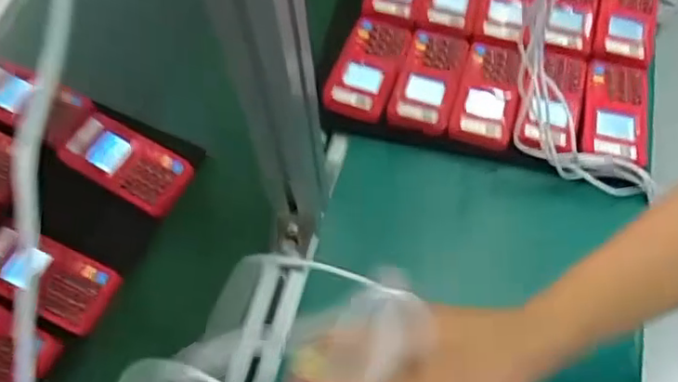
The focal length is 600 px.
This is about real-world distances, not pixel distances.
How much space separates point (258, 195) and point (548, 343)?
0.397 metres

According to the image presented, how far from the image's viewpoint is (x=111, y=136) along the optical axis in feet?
1.946

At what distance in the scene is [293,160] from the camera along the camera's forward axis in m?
0.471

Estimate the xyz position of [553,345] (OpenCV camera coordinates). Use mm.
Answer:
(117, 84, 326)

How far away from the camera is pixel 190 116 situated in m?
0.674

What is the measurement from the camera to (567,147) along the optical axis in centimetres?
57.5

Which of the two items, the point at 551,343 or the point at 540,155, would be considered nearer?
the point at 551,343

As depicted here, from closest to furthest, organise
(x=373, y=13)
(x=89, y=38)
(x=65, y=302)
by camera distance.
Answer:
(x=65, y=302), (x=89, y=38), (x=373, y=13)

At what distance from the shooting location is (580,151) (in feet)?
1.872

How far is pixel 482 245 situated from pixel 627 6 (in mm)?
315

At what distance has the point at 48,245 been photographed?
54.4cm

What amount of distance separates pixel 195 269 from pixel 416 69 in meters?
0.326

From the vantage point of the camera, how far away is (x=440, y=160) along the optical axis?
2.140 feet

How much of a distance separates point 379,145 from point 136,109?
26.7 centimetres

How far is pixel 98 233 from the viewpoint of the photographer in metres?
0.640

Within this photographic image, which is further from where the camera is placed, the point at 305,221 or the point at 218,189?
the point at 218,189

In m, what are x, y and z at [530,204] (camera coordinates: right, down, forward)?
(0.225, 0.016, 0.702)

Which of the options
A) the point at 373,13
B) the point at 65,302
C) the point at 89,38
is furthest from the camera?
the point at 373,13

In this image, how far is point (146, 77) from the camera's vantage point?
627 mm

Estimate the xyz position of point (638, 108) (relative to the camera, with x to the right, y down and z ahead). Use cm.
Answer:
(29.8, -8.2, 59.0)

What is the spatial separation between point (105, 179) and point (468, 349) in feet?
1.306

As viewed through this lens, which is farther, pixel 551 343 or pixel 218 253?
pixel 218 253

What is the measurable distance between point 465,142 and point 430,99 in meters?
0.056
